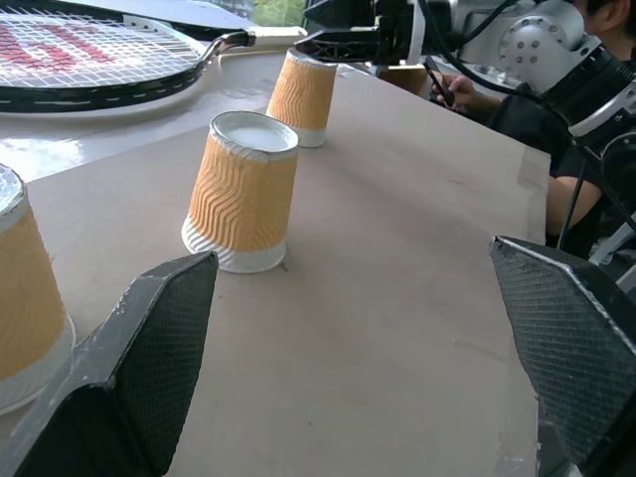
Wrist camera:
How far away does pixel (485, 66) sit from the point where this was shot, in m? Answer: 0.333 meters
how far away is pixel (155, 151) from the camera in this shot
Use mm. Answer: 335 millimeters
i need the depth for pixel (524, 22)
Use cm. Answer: 30.6 centimeters
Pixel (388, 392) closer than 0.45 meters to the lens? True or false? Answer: true
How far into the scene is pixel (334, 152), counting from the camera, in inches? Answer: 17.0 inches
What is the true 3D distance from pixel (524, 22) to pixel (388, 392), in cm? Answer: 29.9 centimeters
